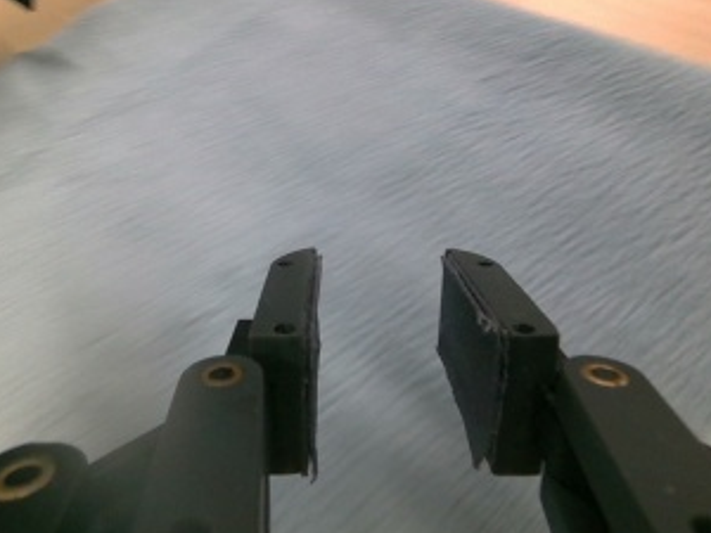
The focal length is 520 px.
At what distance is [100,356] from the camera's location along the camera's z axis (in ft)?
0.567

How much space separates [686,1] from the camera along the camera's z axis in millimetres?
228

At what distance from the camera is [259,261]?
7.30 inches

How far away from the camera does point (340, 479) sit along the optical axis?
0.140 metres

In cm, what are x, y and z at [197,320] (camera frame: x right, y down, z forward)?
(-5.4, 1.9, 17.5)

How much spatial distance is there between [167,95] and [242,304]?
13.7 centimetres

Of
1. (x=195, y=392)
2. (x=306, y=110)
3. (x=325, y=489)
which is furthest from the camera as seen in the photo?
(x=306, y=110)

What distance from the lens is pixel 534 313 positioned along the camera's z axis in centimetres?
8.0

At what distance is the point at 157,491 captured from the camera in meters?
0.051

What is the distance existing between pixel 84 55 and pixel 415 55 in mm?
194

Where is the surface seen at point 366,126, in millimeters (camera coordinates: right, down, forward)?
(4, -59, 217)

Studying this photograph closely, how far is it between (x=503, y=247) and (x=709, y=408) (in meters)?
0.071

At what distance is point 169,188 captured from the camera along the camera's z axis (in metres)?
0.214

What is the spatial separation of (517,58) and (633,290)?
0.395ft

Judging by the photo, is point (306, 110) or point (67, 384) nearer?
point (67, 384)

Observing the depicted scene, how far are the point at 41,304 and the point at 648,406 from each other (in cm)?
19.9

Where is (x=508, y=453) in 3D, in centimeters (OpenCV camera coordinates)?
(2.3, 2.8, 7.9)

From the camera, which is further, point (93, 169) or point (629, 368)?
point (93, 169)

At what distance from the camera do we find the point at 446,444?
14.2cm

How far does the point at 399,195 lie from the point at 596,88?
0.092 meters

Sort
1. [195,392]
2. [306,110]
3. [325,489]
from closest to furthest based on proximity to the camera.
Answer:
1. [195,392]
2. [325,489]
3. [306,110]

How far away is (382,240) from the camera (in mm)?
182

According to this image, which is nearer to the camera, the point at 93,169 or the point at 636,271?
the point at 636,271
